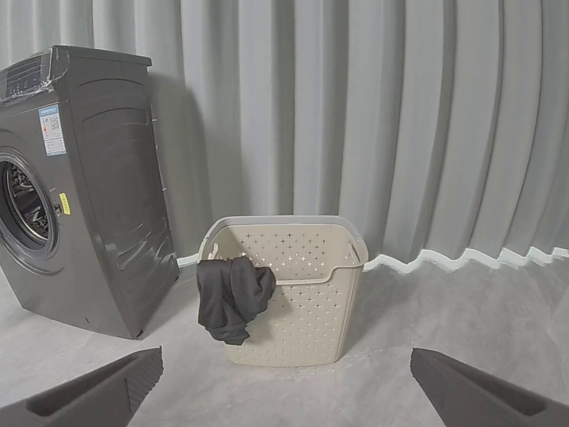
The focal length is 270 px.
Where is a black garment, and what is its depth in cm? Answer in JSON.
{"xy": [236, 289], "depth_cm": 53.1}
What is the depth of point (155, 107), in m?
0.911
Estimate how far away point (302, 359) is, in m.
0.683
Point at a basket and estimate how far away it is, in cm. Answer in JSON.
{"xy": [316, 256], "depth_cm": 82.0}
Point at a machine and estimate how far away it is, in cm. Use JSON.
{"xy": [54, 179], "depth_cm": 52.7}
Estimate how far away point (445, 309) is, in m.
0.883
